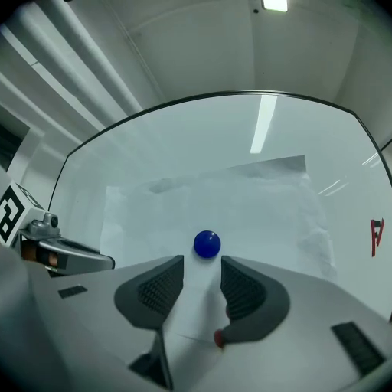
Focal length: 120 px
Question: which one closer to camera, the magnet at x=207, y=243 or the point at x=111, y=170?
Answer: the magnet at x=207, y=243

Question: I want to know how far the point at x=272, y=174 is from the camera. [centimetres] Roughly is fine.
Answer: 13 cm

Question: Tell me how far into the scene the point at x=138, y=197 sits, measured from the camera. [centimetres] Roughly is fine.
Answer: 17 cm

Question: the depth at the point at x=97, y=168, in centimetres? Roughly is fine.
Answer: 24 cm

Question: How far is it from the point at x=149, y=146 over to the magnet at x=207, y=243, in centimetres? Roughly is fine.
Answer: 20 cm

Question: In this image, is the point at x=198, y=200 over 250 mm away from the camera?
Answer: no

